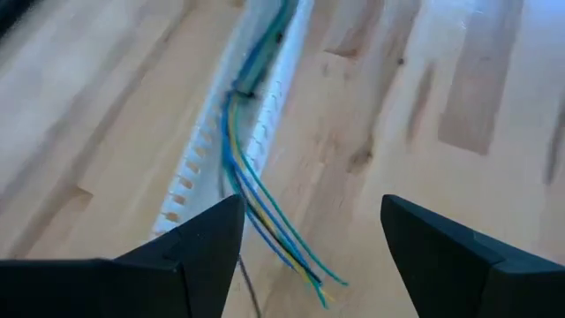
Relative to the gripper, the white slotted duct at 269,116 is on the left.
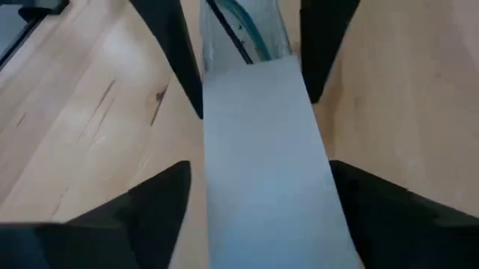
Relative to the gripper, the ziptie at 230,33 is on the left.
